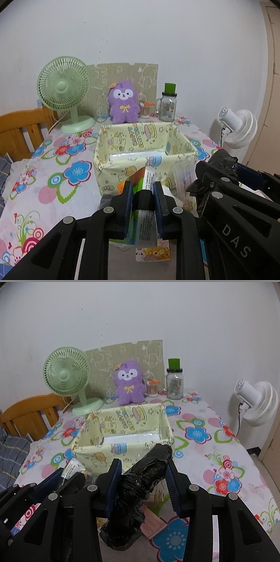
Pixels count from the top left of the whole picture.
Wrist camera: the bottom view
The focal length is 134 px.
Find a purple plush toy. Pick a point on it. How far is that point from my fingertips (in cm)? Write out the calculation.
Where the fingertips would meet: pixel (143, 465), depth: about 12.9 cm
Purple plush toy: pixel (130, 382), depth: about 56.8 cm
Ahead = object depth - fingertip depth = 56.8 - 12.9 = 43.9 cm
Right of the fingertips: about -5.3 cm
Down from the fingertips: about -24.2 cm
Distance = sqrt(ahead^2 + right^2 + down^2) = sqrt(43.9^2 + (-5.3)^2 + (-24.2)^2) = 50.4 cm
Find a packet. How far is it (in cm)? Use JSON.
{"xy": [70, 468], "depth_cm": 12.3}
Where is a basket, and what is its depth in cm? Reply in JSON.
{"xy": [83, 440], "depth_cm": 27.1}
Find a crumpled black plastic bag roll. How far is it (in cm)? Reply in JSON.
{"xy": [141, 481], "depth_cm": 9.0}
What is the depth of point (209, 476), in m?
0.250
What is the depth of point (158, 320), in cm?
49.4
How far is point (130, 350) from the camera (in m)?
0.586
